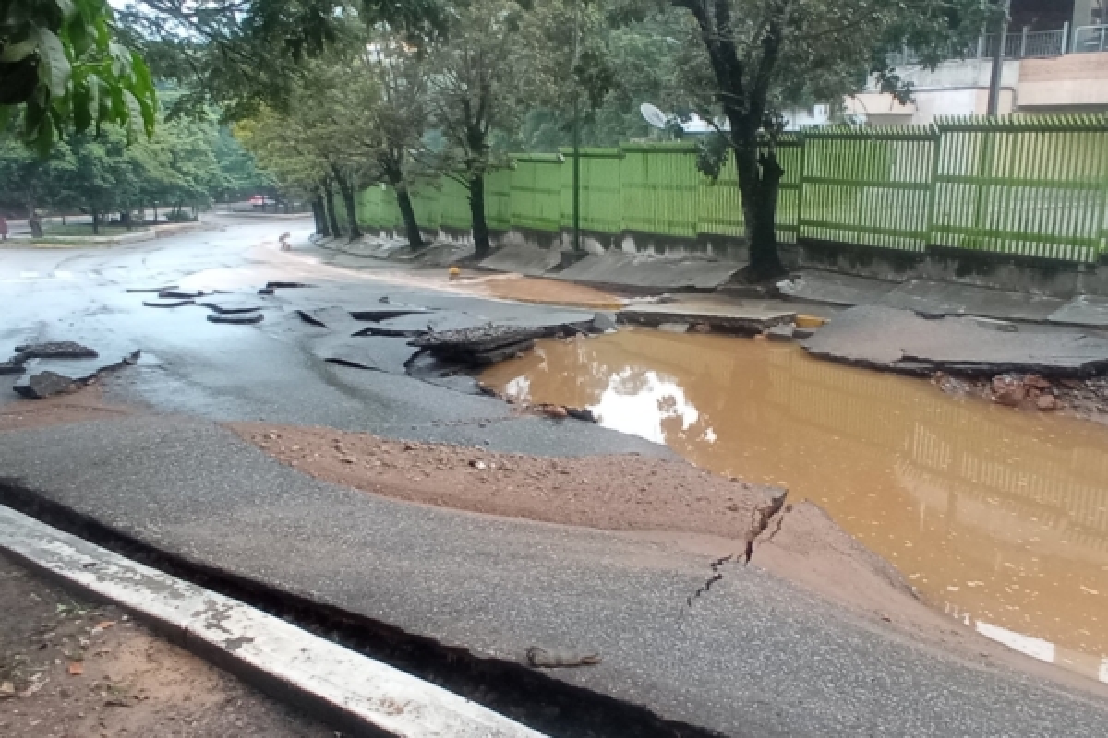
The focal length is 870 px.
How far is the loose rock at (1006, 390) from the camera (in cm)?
781.2
